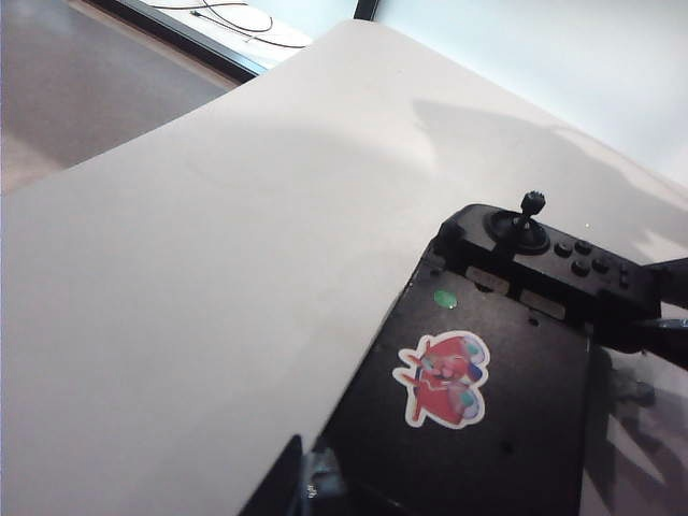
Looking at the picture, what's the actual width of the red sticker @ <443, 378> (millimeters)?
Roughly 36 millimeters
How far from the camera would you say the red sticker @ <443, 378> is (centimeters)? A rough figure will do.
Roughly 18 centimeters
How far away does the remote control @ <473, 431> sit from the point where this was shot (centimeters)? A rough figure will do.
Roughly 17 centimeters
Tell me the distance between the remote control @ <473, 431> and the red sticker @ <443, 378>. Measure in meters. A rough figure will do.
Roughly 0.02 meters
